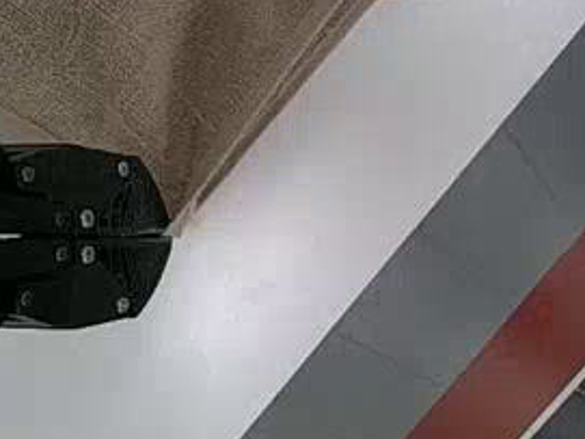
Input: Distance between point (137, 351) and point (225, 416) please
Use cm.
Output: Estimated: 9.6cm.
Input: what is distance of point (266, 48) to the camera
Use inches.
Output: Estimated at 9.8in.
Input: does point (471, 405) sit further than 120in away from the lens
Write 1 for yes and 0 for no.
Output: 0
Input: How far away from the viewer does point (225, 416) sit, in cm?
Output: The camera is 35.9cm from point (225, 416).
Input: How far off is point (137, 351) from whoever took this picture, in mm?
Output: The depth is 309mm.
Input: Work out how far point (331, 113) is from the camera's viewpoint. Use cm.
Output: Close to 29.2cm.
